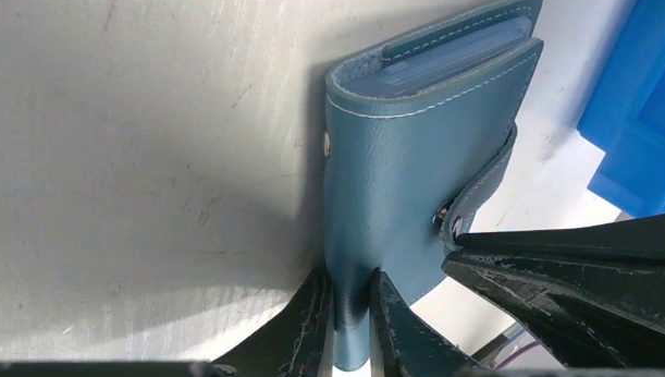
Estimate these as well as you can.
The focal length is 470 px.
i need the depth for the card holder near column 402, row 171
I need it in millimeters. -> roughly 113 millimeters
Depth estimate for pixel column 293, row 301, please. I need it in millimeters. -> roughly 111 millimeters
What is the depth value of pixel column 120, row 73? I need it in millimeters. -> roughly 73 millimeters
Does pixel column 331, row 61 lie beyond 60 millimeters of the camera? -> yes
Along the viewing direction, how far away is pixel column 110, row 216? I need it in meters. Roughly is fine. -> roughly 0.09 meters
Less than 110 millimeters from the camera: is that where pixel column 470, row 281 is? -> no
